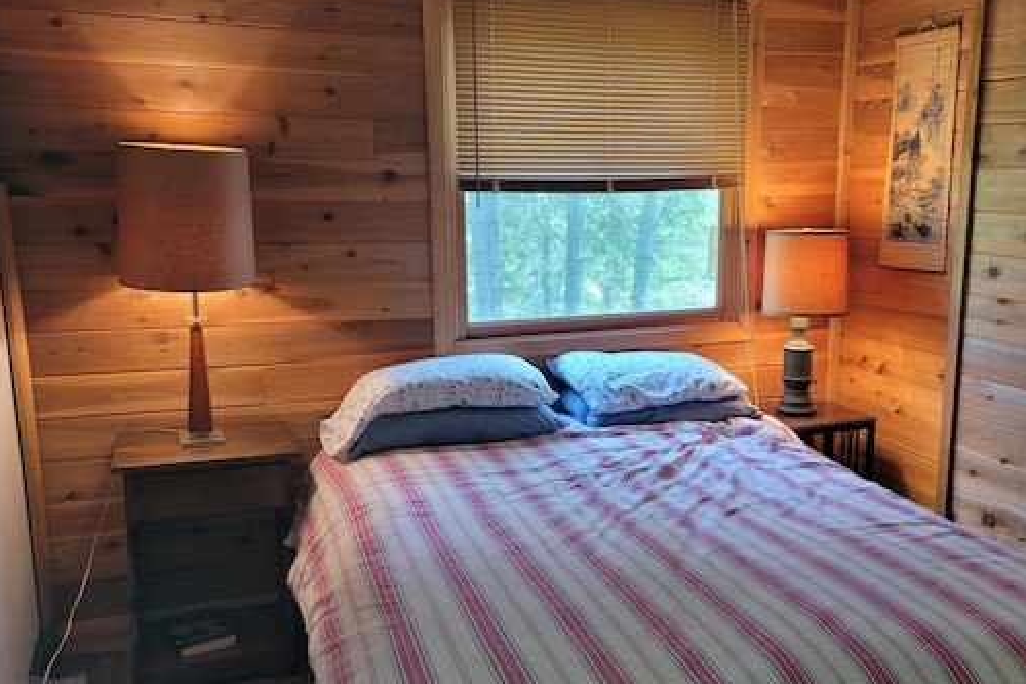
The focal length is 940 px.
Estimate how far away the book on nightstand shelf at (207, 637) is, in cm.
272.1
